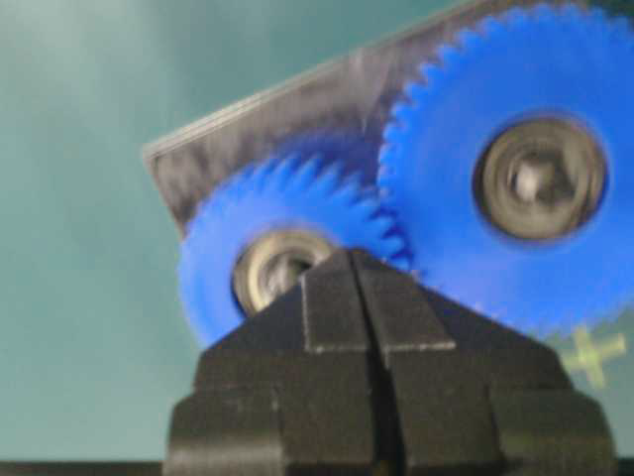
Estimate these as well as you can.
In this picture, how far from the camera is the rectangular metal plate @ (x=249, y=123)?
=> 0.208 metres
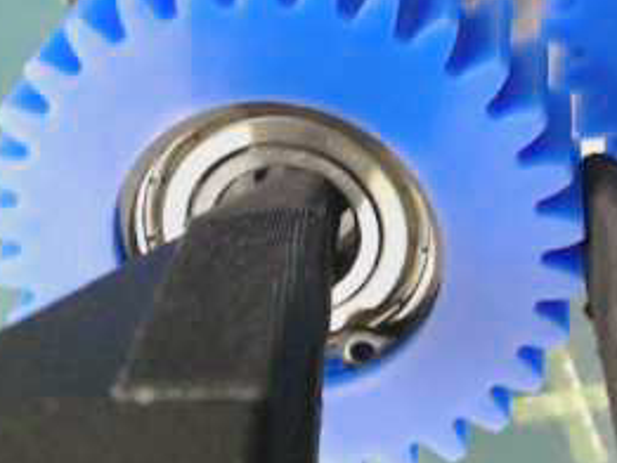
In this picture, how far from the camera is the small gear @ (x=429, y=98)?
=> 0.162 metres
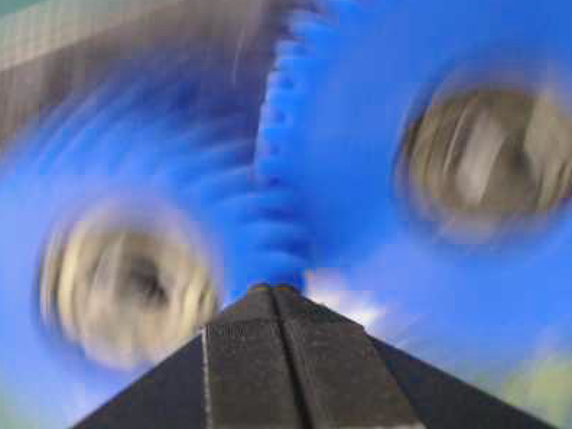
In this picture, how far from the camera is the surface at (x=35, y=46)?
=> 0.206 metres
